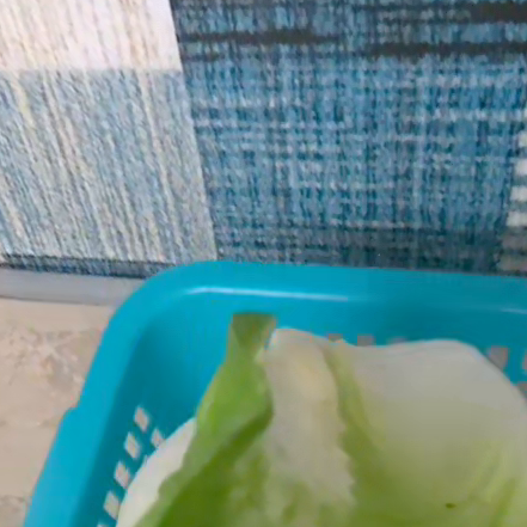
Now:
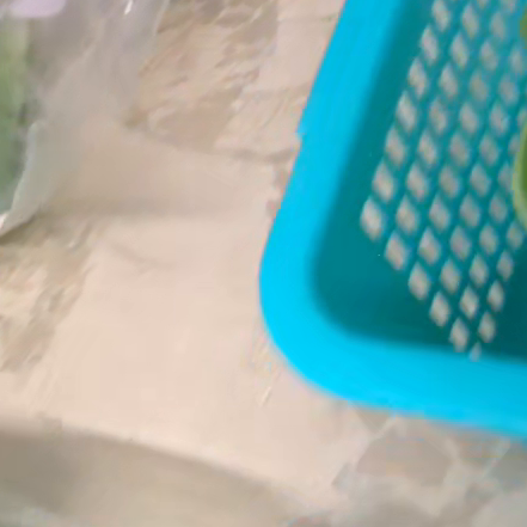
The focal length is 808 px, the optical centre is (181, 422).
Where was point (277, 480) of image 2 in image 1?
out of view
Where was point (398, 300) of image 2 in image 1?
out of view
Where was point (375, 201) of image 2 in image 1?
out of view
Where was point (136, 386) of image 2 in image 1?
out of view
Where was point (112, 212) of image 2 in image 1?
out of view
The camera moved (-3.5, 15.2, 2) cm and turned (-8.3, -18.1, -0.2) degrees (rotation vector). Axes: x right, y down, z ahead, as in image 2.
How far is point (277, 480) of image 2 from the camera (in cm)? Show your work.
Match in image 1: out of view, so can't triangulate
Depth ≈ 29.2 cm
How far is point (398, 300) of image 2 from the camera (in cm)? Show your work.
Match in image 1: out of view, so can't triangulate
Depth ≈ 21.6 cm
